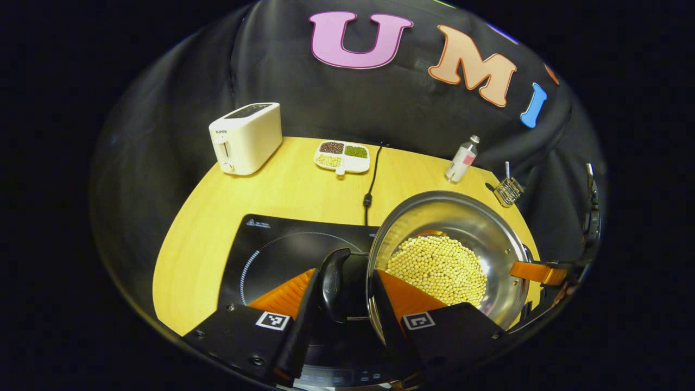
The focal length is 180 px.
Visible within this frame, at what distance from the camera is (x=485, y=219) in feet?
0.61

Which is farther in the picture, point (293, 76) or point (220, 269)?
point (293, 76)

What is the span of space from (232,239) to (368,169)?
1.292 ft

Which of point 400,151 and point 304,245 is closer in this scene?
point 304,245

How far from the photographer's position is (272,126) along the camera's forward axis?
0.41 metres

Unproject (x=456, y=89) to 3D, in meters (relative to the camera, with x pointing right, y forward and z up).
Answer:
(0.354, 0.365, 0.404)

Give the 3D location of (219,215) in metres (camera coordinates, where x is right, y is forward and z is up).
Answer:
(-0.273, 0.295, -0.040)

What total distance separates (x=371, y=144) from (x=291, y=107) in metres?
0.33

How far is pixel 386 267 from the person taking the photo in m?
0.18

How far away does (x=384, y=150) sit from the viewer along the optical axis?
0.57 meters

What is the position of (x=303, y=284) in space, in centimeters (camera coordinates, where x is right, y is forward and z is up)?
(-3.2, 11.0, -7.1)

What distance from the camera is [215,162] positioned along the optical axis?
0.48 meters

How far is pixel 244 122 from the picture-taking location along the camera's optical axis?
28.5 cm

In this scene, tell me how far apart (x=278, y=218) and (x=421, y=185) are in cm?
38.7

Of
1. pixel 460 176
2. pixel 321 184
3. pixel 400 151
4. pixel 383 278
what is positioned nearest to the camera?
pixel 383 278

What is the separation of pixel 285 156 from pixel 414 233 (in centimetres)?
42.3

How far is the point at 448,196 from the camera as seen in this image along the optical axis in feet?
0.63

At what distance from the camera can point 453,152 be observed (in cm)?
57.7

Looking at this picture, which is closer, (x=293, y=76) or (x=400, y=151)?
(x=293, y=76)

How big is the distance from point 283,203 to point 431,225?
28.5 cm

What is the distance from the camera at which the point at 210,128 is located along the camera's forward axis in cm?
26.7

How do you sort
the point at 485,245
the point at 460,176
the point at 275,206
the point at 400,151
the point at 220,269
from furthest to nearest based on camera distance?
the point at 400,151
the point at 460,176
the point at 275,206
the point at 220,269
the point at 485,245

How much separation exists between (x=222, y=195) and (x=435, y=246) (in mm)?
443
